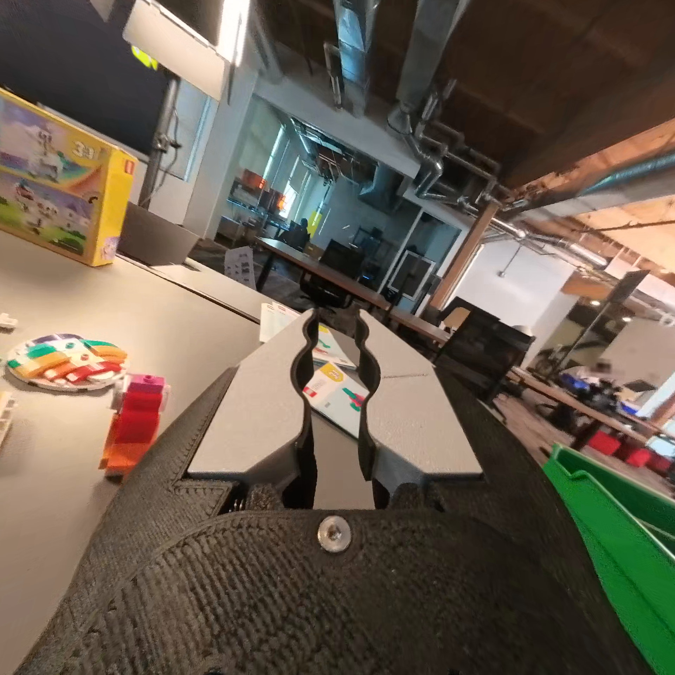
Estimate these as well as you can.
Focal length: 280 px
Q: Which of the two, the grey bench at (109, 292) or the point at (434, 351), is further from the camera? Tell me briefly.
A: The point at (434, 351) is more distant.
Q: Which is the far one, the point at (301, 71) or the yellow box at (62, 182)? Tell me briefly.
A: The point at (301, 71) lies farther out.
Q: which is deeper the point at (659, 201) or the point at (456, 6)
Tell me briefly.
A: Probably the point at (659, 201).
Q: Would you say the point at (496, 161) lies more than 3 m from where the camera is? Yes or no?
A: yes
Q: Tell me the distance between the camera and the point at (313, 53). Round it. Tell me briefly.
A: It's roughly 4.0 m from the lens.
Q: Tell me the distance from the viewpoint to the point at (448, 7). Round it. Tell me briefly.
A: 2.1 m or so.
